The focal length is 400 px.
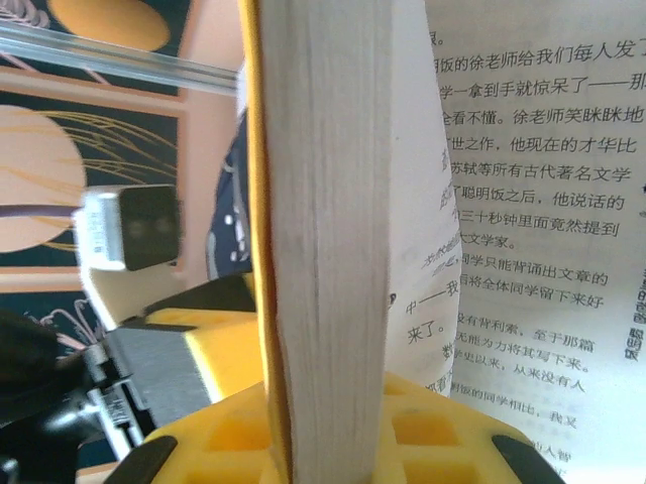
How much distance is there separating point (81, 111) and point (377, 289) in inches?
34.24

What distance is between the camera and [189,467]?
5.6 centimetres

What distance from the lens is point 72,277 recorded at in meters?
0.707

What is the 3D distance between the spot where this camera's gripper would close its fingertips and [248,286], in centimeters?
14.6

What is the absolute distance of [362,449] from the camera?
0.196 ft

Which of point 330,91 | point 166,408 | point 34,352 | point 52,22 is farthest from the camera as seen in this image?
point 52,22

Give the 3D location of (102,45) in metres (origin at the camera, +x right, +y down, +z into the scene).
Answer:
(-0.411, -0.374, 0.737)

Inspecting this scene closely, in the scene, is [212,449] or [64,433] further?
[64,433]

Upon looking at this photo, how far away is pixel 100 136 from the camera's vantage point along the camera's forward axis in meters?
0.752

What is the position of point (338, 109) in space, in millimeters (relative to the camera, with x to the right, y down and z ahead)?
(2, -16, 46)

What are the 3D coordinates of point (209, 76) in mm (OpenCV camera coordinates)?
(-238, -358, 833)

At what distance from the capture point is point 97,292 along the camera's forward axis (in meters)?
0.198

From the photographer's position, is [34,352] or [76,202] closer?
[34,352]

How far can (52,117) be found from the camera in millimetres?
721

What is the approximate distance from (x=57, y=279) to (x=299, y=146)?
803mm

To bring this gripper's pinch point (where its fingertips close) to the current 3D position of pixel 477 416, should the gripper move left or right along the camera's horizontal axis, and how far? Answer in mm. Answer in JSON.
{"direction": "right", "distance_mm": 25}

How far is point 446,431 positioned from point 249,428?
1.31 inches

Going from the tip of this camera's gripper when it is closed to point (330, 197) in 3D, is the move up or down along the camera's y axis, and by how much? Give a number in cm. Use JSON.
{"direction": "up", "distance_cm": 4.0}

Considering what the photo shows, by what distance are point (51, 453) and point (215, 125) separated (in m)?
0.727

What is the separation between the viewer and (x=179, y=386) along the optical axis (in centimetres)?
14.8

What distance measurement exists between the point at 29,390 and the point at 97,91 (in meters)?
0.724

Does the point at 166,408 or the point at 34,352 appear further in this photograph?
the point at 34,352

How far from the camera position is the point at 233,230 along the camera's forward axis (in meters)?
0.569

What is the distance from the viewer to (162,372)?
5.91 inches

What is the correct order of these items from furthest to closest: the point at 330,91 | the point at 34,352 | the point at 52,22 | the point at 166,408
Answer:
the point at 52,22, the point at 34,352, the point at 166,408, the point at 330,91

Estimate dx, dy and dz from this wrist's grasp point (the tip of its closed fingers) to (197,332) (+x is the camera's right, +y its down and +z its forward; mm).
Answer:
(-47, -3, 50)

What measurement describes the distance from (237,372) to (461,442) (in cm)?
9.9
